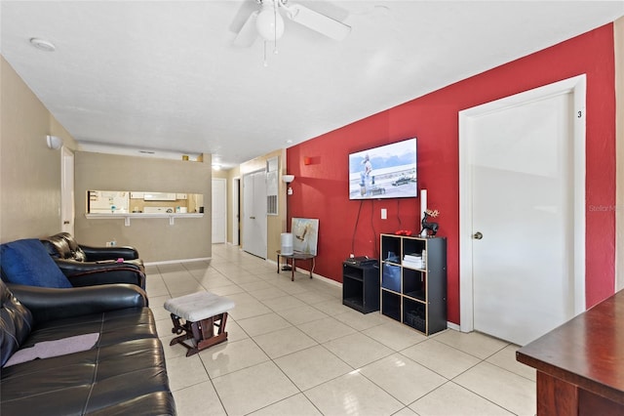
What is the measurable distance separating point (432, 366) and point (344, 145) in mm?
3162

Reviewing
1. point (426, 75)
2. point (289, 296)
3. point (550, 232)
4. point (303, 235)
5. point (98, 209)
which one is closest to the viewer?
point (550, 232)

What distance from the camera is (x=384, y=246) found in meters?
3.35

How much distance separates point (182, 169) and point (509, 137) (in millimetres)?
6279

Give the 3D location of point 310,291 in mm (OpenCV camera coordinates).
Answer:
(-22, 1253, 4250)

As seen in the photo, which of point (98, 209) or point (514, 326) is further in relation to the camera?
point (98, 209)

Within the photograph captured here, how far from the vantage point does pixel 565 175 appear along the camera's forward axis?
2229mm

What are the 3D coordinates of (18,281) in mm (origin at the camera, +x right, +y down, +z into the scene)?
(-2152, 539, 2070)

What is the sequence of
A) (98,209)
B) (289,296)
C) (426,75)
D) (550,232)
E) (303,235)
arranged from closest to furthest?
(550,232) < (426,75) < (289,296) < (303,235) < (98,209)

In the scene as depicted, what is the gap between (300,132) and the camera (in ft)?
15.8

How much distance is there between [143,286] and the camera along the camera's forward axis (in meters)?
3.23

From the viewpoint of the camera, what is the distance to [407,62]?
2.50 metres

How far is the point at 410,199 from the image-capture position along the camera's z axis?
3.38m

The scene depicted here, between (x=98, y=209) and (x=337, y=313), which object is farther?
(x=98, y=209)

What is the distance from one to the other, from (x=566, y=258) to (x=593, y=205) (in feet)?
1.48

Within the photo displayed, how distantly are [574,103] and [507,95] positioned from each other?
505mm

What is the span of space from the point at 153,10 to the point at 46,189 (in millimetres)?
2995

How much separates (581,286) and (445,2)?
224 cm

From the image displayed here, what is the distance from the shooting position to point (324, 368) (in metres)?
2.22

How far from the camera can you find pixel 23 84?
9.47 feet

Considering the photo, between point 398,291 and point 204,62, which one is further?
point 398,291

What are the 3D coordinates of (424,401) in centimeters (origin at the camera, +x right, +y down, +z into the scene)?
(73, 126, 183)

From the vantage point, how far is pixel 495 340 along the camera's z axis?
105 inches
